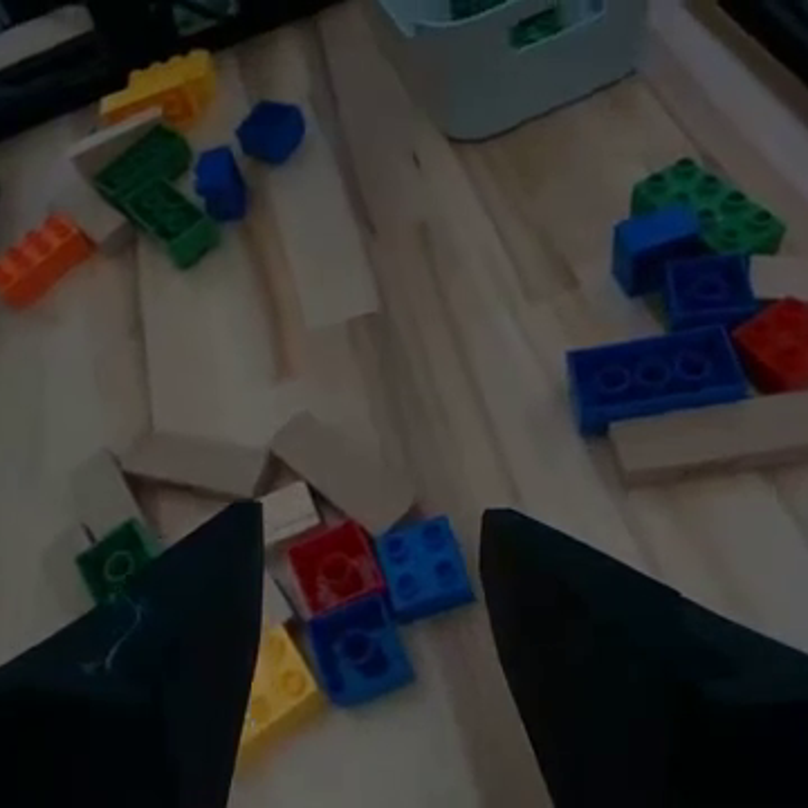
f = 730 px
Before I do anything, I need to know how wide the blue brick @ column 423, row 562 is. roughly 0.031 m
Compute the depth of the small red block @ column 791, row 344 in camera coordinates. Estimated at 0.292 m.
Please estimate how far the small red block @ column 791, row 344 lies from the blue brick @ column 423, row 562. It's about 0.172 m.
